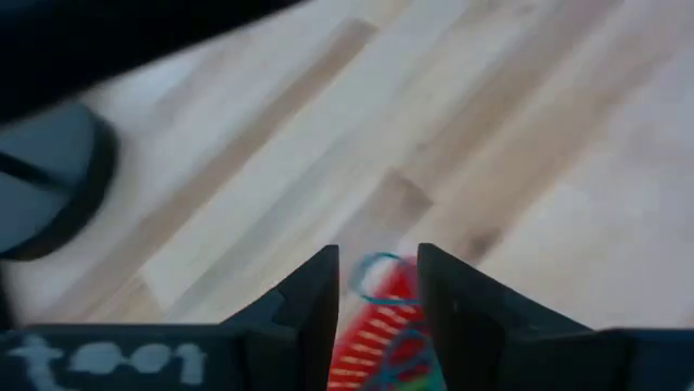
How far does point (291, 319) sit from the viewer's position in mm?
62

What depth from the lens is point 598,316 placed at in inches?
7.10

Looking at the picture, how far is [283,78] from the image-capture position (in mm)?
299

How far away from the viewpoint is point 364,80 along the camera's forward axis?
275 millimetres

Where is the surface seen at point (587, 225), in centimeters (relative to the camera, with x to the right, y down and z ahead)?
(13.5, 1.5, 19.7)

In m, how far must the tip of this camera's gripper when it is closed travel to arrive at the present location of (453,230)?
0.119

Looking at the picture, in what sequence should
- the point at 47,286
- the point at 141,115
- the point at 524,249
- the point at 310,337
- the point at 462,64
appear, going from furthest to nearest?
the point at 141,115
the point at 47,286
the point at 462,64
the point at 524,249
the point at 310,337

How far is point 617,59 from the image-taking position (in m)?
0.228

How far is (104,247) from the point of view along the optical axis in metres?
0.283

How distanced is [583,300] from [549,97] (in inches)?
5.12

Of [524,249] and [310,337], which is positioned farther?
[524,249]

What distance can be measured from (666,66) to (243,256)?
301mm

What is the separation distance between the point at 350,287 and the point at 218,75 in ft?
0.758

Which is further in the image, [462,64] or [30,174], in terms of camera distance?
[30,174]

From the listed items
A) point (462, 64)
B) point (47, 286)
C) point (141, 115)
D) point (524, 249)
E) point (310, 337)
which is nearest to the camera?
point (310, 337)

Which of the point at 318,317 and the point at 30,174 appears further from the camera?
the point at 30,174

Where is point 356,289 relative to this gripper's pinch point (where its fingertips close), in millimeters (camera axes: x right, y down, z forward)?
(-6, 37, 109)

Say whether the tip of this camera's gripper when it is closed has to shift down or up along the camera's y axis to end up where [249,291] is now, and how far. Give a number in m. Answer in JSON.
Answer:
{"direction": "down", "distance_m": 0.043}

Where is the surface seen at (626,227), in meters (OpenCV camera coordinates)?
(0.153, 0.016, 0.192)

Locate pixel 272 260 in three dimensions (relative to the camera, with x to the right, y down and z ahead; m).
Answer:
(-0.052, 0.042, 0.240)

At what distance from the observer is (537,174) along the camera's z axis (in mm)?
215

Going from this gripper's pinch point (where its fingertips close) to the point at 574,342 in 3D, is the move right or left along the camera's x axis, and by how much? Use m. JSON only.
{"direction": "right", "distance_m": 0.018}

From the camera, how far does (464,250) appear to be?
210mm

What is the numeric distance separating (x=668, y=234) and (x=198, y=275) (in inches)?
11.34

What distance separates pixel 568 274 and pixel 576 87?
0.407 feet

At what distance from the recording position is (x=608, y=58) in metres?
0.230

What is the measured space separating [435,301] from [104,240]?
29.7 centimetres
